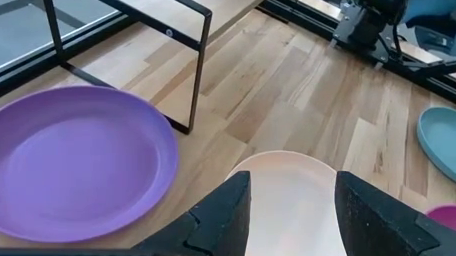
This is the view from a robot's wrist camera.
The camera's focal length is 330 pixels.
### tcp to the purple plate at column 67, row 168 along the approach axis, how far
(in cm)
21.0 centimeters

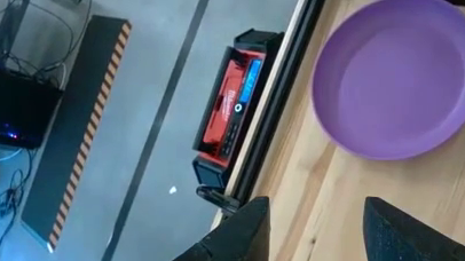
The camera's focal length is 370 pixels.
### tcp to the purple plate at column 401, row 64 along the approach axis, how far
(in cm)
35.0 centimeters

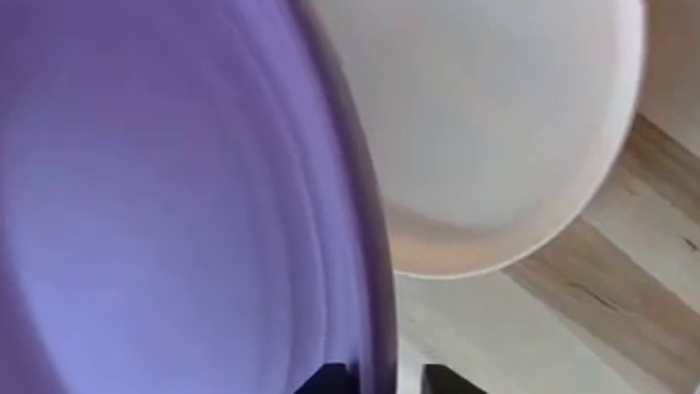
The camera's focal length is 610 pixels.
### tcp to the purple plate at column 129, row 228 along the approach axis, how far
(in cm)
5.4 centimeters

